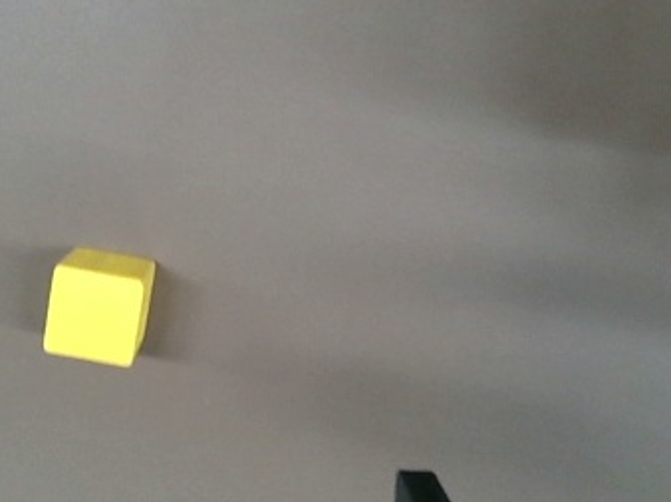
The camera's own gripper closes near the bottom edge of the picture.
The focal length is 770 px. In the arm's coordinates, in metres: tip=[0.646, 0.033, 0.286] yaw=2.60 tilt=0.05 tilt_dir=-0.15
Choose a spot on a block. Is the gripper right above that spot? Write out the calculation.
Block: pixel (98, 308)
Where the gripper would land: (228, 243)
Error right in the picture ~ -0.068 m
Error up in the picture ~ -0.026 m
Picture right, in the arm's axes = (cos(yaw), sin(yaw)) = (cos(2.60), sin(2.60)) = (-0.857, 0.516)
Picture up, in the arm's axes = (-sin(yaw), cos(yaw)) = (-0.516, -0.857)
Move = error right * picture right + error up * picture up = -0.068 * (-0.857, 0.516) + (-0.026) * (-0.516, -0.857) = (0.072, -0.013) m
Goal = tip + move = (0.646, 0.033) + (0.072, -0.013) = (0.718, 0.020) m
Length of the move = sqrt(0.072**2 + (-0.013)**2) = 0.073 m
Lined up (within 0.02 m)? 0.073 >= 0.02, so no
